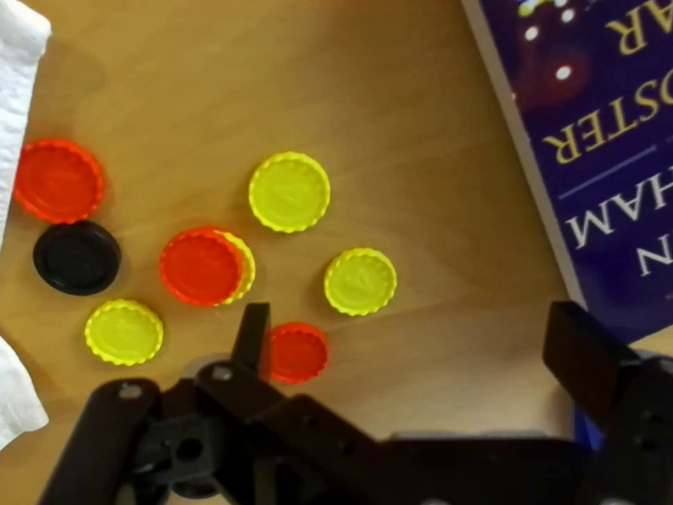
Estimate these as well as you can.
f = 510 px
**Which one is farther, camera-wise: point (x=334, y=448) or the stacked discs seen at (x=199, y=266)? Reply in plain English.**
It's the stacked discs seen at (x=199, y=266).

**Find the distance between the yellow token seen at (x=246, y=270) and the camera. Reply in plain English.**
I'd estimate 207 mm.

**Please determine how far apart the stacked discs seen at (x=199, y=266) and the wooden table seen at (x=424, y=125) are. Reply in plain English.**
About 103 mm.

